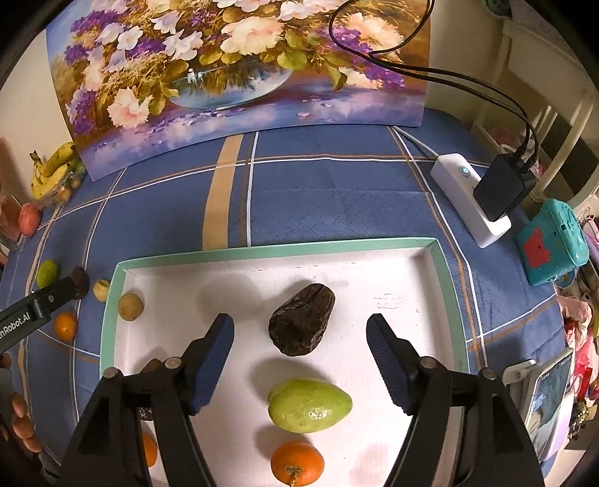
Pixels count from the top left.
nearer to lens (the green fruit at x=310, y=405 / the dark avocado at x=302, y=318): green fruit
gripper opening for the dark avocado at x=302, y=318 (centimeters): 4
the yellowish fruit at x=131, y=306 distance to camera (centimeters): 16
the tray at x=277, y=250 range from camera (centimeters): 17
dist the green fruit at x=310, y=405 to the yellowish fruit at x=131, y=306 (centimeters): 17
